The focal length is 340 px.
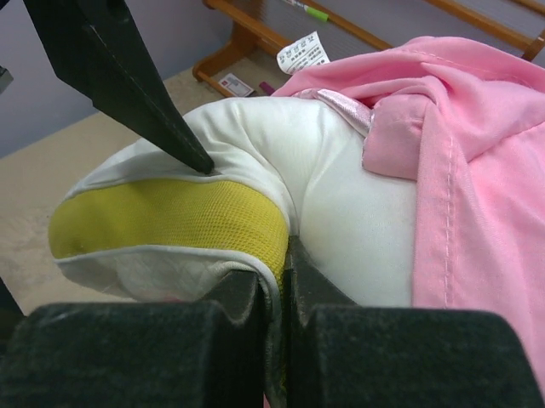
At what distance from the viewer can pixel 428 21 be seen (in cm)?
49.6

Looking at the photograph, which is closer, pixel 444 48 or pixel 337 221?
pixel 337 221

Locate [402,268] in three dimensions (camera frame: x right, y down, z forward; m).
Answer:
(0.042, 0.020, 0.113)

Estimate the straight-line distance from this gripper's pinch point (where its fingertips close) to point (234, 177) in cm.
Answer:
3.7

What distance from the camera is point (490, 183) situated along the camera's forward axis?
0.125m

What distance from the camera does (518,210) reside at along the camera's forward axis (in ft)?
0.389

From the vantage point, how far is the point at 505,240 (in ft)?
0.374

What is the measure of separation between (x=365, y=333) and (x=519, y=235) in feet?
0.372

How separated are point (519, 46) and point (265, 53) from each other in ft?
1.702

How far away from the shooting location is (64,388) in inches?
1.17

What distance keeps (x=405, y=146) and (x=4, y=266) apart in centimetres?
55.9

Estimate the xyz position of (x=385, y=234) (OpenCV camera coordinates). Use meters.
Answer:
(0.038, 0.009, 0.119)

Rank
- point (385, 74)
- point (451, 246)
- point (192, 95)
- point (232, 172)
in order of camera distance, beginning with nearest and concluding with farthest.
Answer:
point (451, 246) → point (232, 172) → point (385, 74) → point (192, 95)

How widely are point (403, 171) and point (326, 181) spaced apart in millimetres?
30

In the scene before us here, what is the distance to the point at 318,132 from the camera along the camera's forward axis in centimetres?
14.6

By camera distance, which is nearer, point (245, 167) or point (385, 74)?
point (245, 167)

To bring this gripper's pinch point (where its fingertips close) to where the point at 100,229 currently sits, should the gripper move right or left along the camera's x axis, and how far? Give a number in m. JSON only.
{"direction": "left", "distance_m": 0.074}

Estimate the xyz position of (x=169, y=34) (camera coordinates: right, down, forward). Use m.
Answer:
(-0.214, -0.342, 0.649)

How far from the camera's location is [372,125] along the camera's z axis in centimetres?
13.7

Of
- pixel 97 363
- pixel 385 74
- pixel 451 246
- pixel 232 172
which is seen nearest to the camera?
pixel 97 363

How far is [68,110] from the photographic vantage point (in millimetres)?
610

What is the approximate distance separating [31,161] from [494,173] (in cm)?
66.0

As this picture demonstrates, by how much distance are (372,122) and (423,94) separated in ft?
0.077

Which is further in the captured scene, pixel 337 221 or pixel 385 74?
pixel 385 74

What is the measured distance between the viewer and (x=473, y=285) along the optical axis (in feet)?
0.344

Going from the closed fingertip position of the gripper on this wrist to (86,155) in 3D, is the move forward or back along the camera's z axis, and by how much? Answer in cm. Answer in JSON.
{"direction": "forward", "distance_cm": 42.2}

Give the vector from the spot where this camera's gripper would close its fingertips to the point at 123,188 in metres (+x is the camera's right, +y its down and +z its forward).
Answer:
(-0.069, -0.025, 0.000)
